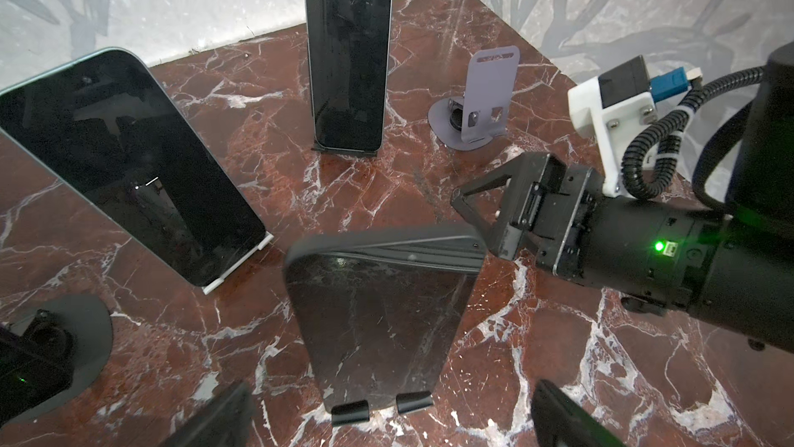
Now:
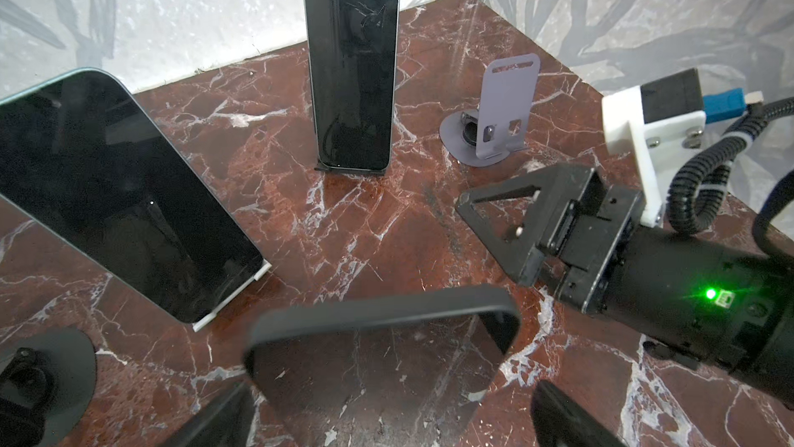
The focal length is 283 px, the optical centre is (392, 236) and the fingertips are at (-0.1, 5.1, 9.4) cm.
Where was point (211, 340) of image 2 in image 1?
[218, 303]
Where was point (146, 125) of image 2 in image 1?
[163, 101]
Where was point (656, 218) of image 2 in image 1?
[615, 188]
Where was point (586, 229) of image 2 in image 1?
[551, 205]
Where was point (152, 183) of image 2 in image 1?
[167, 155]
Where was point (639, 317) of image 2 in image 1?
[607, 274]
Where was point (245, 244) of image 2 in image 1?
[251, 215]
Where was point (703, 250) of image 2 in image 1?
[653, 210]
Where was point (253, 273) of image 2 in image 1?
[257, 243]
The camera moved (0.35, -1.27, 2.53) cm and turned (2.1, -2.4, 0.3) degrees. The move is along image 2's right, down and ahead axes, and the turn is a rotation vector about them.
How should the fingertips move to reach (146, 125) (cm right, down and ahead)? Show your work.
Same point in image 1: (163, 101)
Lens distortion: small
Corrected for the turn = (163, 101) rotated by (-2.1, 2.4, -0.3) degrees = (185, 119)
Disparity in x = 185 − 146 = 39 px
Pixels from centre = 185 − 392 = -207 px
Depth = (focal length × move right − pixels from centre × move ahead) / disparity = (283 × 0.35 − (-207) × 2.53) / 39 = (99.05 − (-523.71)) / 39 = 622.76 / 39 = 16.0 cm
Right of the camera ≈ -14.0 cm
Down from the camera ≈ -5.9 cm
Offset = (right, down, depth) − fingertips = (-14.0, -5.9, 16.0) − (-0.1, 5.1, 9.4) = (-13.9, -11.0, 6.6) cm
Between the fingers? no
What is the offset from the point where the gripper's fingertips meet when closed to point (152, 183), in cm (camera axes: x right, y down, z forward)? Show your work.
Same point in image 1: (167, 155)
Lens distortion: small
Corrected for the turn = (167, 155) rotated by (-2.1, 2.4, -0.3) degrees = (187, 170)
Disparity in x = 187 − 152 = 35 px
Pixels from centre = 187 − 392 = -205 px
Depth = (focal length × move right − pixels from centre × move ahead) / disparity = (283 × 0.35 − (-205) × 2.53) / 35 = (99.05 − (-518.65)) / 35 = 617.7 / 35 = 17.6 cm
Right of the camera ≈ -15.0 cm
Down from the camera ≈ -3.1 cm
Offset = (right, down, depth) − fingertips = (-15.0, -3.1, 17.6) − (-0.1, 5.1, 9.4) = (-14.9, -8.2, 8.2) cm
Between the fingers? no
